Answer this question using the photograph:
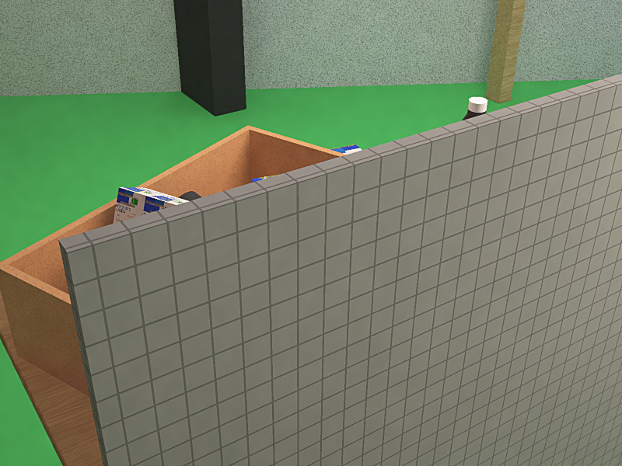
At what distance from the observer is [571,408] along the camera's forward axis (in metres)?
1.15

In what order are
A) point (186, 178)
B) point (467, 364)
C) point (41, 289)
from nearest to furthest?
point (467, 364)
point (41, 289)
point (186, 178)

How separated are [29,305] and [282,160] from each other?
1.926 feet

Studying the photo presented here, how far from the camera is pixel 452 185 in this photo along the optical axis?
2.488ft

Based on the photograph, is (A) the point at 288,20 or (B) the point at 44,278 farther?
(A) the point at 288,20

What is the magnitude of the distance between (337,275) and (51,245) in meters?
0.62

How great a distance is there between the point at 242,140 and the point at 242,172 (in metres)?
0.07

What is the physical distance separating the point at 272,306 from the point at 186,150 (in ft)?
10.87

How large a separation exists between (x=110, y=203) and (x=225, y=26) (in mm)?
2979

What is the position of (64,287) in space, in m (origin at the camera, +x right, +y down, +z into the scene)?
(-0.394, 0.087, 1.223)

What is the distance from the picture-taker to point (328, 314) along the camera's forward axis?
74.2 cm

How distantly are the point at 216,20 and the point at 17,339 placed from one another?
3108mm

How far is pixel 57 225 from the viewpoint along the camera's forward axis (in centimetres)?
328.5

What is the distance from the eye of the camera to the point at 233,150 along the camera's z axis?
4.909 feet

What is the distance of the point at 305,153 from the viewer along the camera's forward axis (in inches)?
57.62

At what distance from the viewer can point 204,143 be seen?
13.075 feet

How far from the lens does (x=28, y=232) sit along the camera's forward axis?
323.6 cm

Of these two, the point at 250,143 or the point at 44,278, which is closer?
the point at 44,278

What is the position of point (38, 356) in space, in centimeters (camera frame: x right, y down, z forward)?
(-41.2, 18.6, 116.0)

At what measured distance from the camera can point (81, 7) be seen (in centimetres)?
427.5

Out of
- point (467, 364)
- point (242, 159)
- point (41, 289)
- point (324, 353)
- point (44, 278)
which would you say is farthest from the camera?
point (242, 159)

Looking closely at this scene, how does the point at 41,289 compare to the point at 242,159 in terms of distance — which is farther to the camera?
the point at 242,159

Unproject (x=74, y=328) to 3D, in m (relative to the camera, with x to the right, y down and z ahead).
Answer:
(-0.327, 0.132, 1.059)
